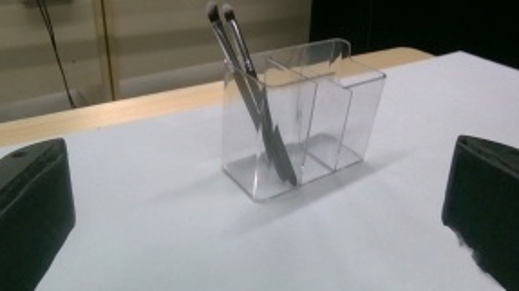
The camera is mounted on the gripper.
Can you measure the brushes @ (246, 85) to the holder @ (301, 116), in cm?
Around 4.6 centimetres, point to point.
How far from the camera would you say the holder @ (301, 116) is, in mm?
Depth: 286 millimetres.
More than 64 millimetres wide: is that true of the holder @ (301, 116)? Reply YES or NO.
YES
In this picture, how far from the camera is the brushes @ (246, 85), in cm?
Roughly 27.9 centimetres.
